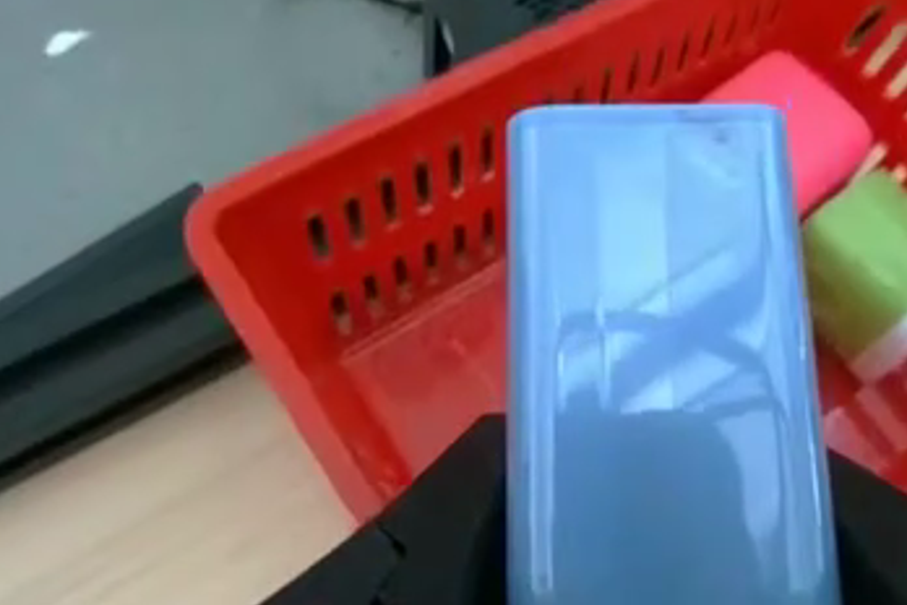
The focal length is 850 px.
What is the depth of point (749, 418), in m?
0.074
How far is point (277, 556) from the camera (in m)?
0.158
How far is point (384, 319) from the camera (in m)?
0.174
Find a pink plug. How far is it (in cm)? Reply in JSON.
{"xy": [830, 139], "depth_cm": 17.3}
